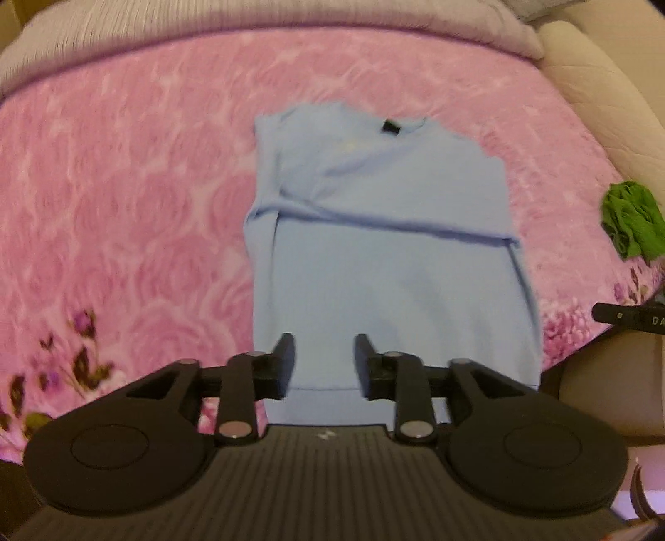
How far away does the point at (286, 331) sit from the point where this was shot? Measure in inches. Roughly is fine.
~13in

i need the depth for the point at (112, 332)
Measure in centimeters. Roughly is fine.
~30cm

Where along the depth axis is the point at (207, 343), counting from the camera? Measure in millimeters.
~318mm

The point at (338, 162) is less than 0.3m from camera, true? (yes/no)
no

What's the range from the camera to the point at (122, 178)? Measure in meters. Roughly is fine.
~0.38m

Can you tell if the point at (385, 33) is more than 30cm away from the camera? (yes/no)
yes

